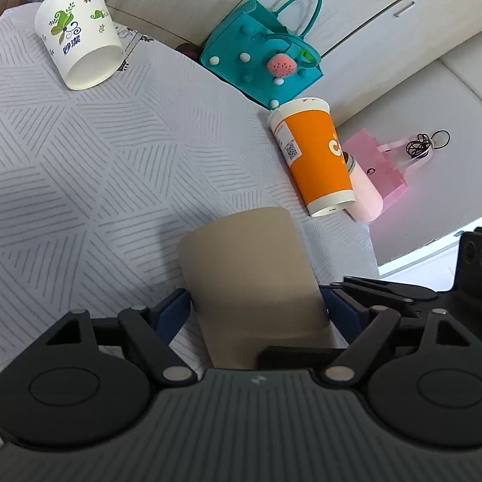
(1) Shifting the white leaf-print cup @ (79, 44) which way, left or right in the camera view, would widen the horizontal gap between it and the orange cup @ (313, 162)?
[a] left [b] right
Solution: [a]
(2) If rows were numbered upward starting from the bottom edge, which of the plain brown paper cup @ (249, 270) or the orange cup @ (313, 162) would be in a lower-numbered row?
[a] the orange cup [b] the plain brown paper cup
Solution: [b]
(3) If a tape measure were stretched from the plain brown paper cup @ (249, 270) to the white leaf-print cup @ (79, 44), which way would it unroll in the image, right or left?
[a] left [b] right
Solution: [a]
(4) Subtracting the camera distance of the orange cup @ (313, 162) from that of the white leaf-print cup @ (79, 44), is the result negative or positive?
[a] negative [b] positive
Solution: [a]
